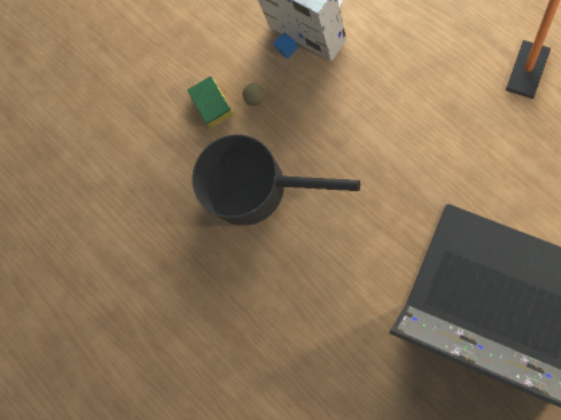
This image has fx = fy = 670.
1. How far does the camera sit from the box @ 299,6, in feet? Round it. Digits only.
4
2. What's the camera depth reading for the sponge @ 210,102, in feet? Round it. Digits only.
5
3. Which lies at the greater depth: the spot at pixel 501,51 or the spot at pixel 453,339?
spot at pixel 501,51
4. What distance is the laptop @ 504,305 from the camera at, in feet? Round it. Digits only.
4
5. Hey, which is nearer the camera, the spot at pixel 526,31 or the spot at pixel 490,373?
spot at pixel 490,373
6. What's the depth of the pot @ 248,181 in this frame, in feet? Round it. Digits only.
5
7. Where along the depth axis is the spot at pixel 130,400, counting from the camera, in feet? Round it. Digits only.
5
